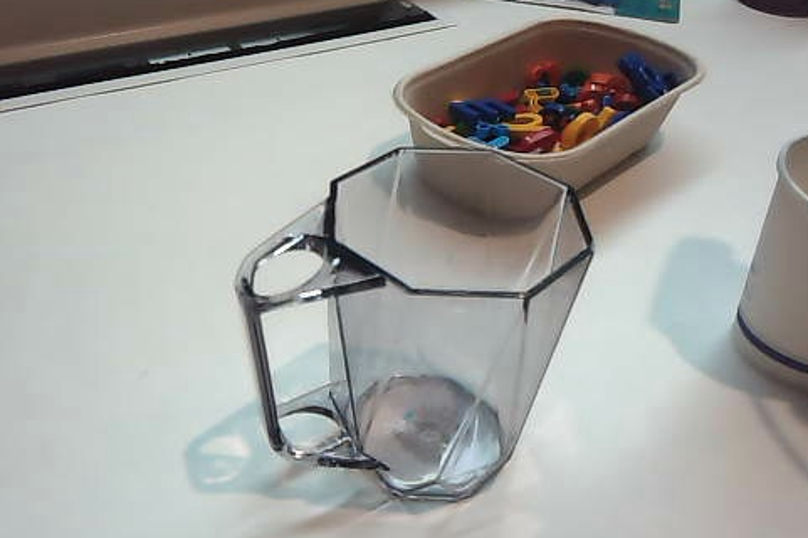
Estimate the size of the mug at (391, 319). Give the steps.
Physical size ≈ 11.5 cm
Endpoints: (333, 464), (461, 149)
Apparent size = √((461 − 333)² + (464 − 149)²) = 340 px
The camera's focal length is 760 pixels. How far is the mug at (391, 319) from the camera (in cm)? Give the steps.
Depth = focal length × physical size / apparent size = 760 × 11.5 / 340 = 25.7 cm
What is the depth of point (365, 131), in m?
0.47
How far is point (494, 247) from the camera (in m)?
0.26
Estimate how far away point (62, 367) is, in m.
0.32
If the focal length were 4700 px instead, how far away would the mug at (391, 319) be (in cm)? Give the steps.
Depth = focal length × physical size / apparent size = 4700 × 11.5 / 340 = 159.0 cm
